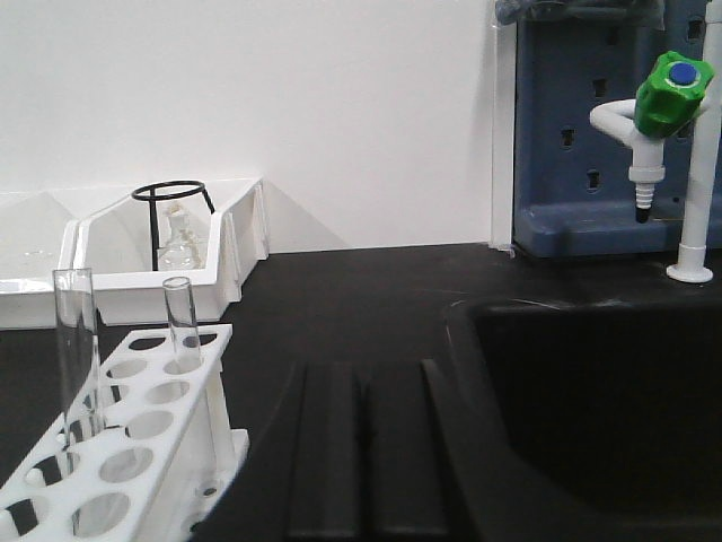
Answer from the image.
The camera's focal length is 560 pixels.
The green-capped tap has a width of 3.7 cm.
Of the black sink basin and the green-capped tap, the one sitting further away is the black sink basin.
As the crow flies, the green-capped tap near (670,96) to the black sink basin near (600,394) is 34.0 cm.
